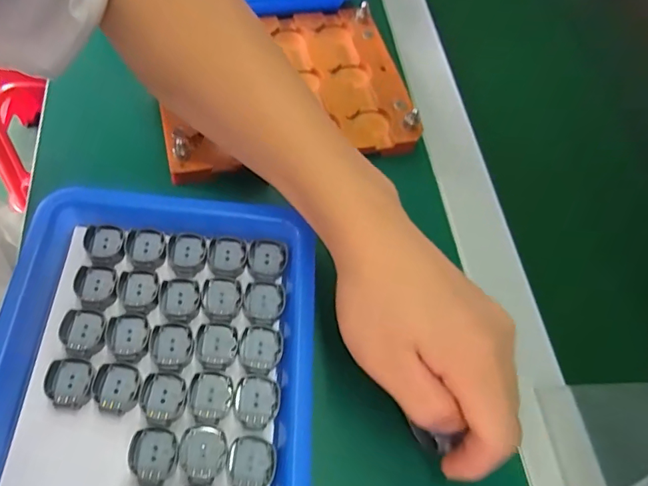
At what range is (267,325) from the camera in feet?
0.902

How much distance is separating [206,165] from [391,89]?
6.33 inches

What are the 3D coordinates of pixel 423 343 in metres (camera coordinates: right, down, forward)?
(0.042, 0.045, 0.214)

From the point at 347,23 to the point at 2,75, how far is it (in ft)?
2.219

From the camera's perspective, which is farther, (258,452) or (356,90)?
(356,90)

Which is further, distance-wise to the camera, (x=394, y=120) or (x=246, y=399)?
(x=394, y=120)

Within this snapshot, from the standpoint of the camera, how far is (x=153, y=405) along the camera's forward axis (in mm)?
241

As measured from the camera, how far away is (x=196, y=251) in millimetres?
290

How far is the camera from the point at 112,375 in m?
0.243

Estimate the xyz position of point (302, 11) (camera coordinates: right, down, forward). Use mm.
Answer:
(-23, -198, 418)

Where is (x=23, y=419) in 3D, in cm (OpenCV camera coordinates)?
(-16.3, 9.6, 22.6)

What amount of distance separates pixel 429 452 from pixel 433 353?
0.453ft

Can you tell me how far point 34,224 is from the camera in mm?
268

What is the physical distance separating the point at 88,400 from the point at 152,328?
5.3 centimetres

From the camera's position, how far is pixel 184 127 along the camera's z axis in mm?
331

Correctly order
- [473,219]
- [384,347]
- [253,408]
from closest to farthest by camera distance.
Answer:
[384,347] < [253,408] < [473,219]

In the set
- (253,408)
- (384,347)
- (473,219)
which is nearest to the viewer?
(384,347)

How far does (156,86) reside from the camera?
273 mm

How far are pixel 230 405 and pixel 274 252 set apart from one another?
0.100m

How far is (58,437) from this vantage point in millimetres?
228

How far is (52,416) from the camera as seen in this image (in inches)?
9.08

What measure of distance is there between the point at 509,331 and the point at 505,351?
1.0cm

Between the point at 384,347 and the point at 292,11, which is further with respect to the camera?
the point at 292,11
